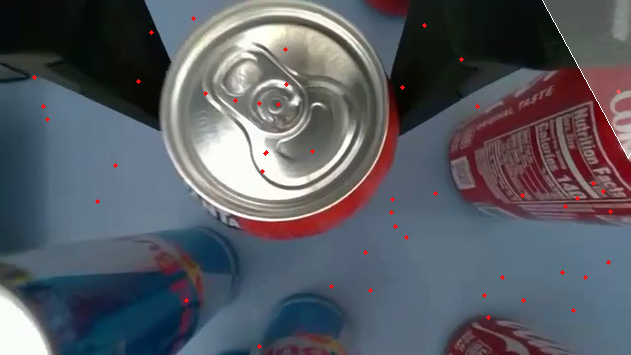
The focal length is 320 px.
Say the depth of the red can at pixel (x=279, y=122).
7.6 cm
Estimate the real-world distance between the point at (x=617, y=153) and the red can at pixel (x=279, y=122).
8.9 cm
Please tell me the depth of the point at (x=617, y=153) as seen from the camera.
8.3 cm
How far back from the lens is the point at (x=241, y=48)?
7.7 cm
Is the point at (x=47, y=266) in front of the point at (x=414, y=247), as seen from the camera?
yes
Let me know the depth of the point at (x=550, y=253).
18.1 cm
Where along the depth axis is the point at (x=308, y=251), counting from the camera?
18.5 cm
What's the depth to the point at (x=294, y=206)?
7.5 cm
